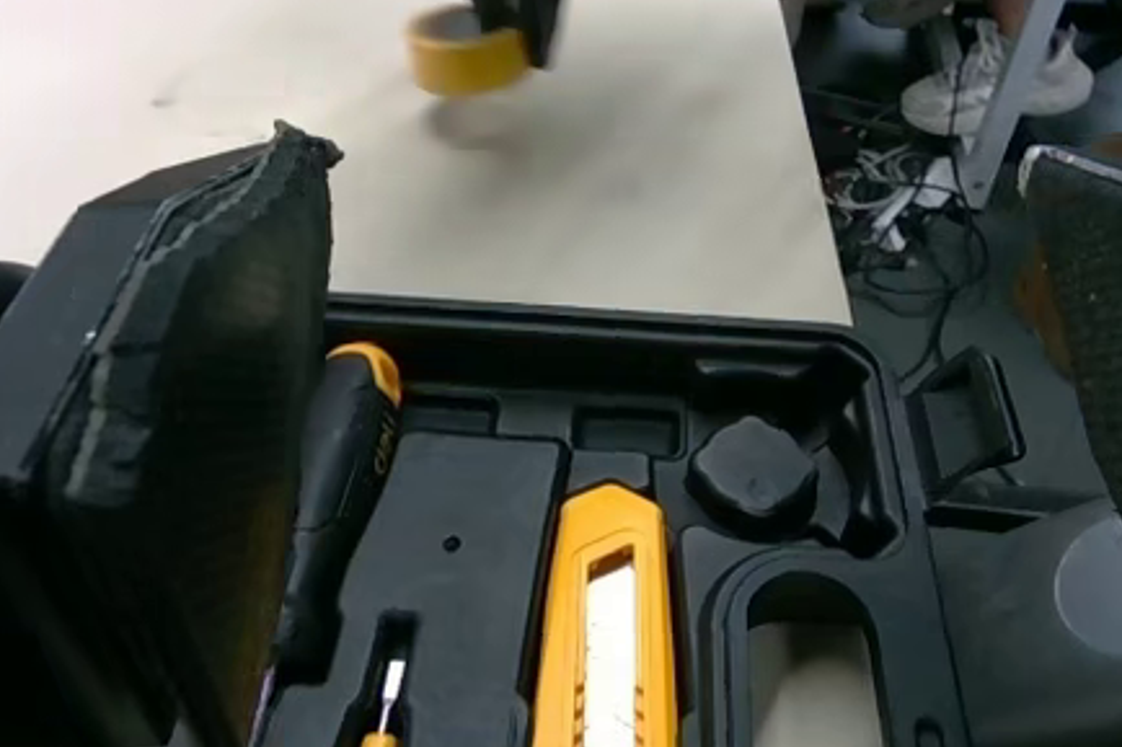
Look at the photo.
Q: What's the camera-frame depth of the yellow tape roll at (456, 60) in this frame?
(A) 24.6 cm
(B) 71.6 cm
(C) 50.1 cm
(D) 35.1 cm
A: D
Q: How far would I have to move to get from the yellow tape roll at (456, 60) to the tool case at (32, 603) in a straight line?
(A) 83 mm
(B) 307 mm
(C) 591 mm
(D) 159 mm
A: B
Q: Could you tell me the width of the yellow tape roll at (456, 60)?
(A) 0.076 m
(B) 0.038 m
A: B
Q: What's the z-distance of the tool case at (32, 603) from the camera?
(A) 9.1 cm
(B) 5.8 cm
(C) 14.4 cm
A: B
